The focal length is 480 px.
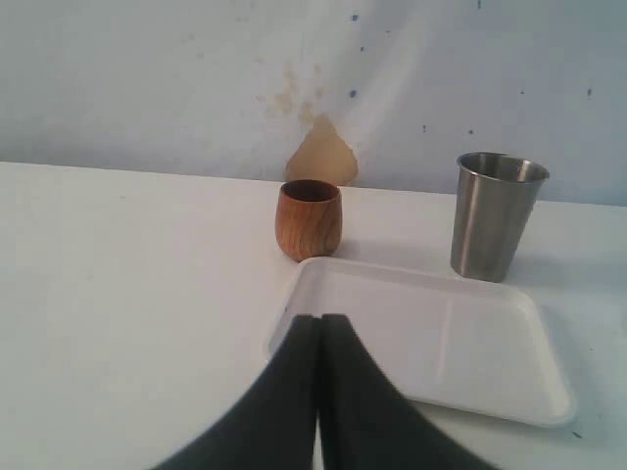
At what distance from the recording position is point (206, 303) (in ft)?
1.496

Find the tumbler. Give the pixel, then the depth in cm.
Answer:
(495, 215), 45.2 cm

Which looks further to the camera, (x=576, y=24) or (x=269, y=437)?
(x=576, y=24)

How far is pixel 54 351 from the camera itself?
0.389 m

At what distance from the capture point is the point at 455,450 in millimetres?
65

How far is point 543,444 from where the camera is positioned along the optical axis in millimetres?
324

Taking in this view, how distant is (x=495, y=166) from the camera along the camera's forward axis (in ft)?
1.623

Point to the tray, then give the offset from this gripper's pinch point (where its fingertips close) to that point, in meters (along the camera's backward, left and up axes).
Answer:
(431, 392), offset (-0.240, -0.087, -0.101)

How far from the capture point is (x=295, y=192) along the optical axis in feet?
1.733

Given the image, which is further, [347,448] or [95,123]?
[95,123]

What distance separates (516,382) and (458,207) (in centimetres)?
17.5

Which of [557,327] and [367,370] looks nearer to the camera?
[367,370]

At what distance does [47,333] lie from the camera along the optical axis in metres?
0.407

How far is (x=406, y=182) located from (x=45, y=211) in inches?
20.18

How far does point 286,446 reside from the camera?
2.53 inches

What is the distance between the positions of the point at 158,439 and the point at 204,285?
181 mm

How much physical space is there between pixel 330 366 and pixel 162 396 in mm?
300

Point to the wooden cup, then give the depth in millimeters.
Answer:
(310, 219), 489 millimeters

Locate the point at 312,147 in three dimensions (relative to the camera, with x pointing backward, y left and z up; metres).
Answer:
(-0.759, 0.000, 0.104)

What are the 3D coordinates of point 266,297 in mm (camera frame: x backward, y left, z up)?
(-469, 44, -82)
